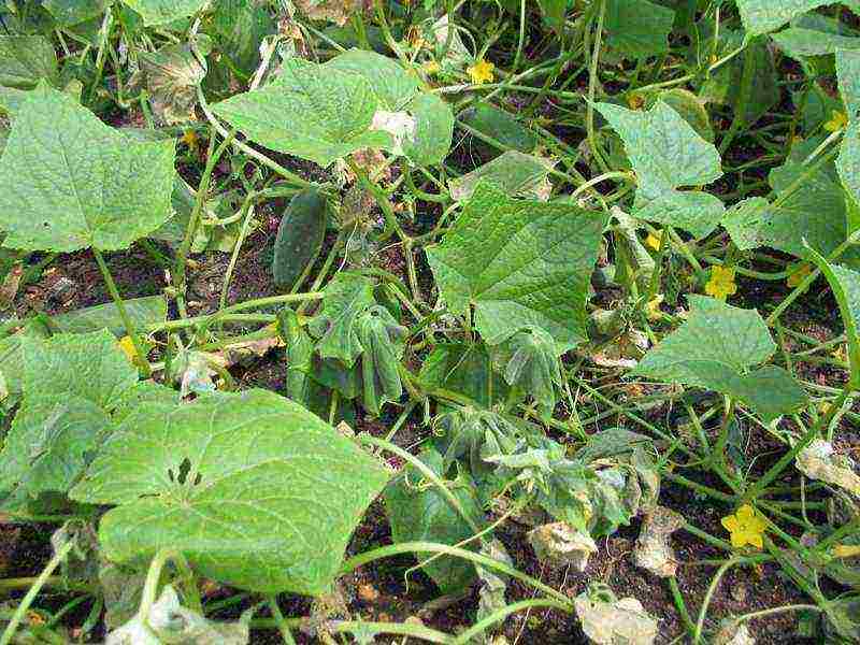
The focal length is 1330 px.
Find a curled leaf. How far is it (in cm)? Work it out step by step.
Location: (381, 356)
Edge pixels: (378, 413), (380, 305)
Span in the image = √((380 - 378)² + (413 - 305)²) = 108 px
Physical span ≈ 8.0 cm
Distance = focal length · physical span / span in the image = 1330 · 8.0 / 108 = 98.5 cm
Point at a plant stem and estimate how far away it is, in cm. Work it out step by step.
Location: (124, 315)
Edge pixels: (94, 246), (149, 375)
Span in the image = √((149 - 94)² + (375 - 246)²) = 140 px
Physical span ≈ 10.8 cm
Distance = focal length · physical span / span in the image = 1330 · 10.8 / 140 = 102.6 cm
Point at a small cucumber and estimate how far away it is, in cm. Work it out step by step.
Location: (299, 237)
Edge pixels: (282, 287), (315, 188)
Span in the image = √((315 - 282)² + (287 - 188)²) = 104 px
Physical span ≈ 9.1 cm
Distance = focal length · physical span / span in the image = 1330 · 9.1 / 104 = 116.4 cm
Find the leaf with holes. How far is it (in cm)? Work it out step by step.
Location: (234, 489)
Edge pixels: (86, 474), (368, 504)
Span in the image = √((368 - 86)² + (504 - 474)²) = 284 px
Physical span ≈ 17.2 cm
Distance = focal length · physical span / span in the image = 1330 · 17.2 / 284 = 80.5 cm
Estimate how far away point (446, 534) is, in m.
0.94
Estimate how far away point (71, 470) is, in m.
0.87
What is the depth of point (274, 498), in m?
0.80
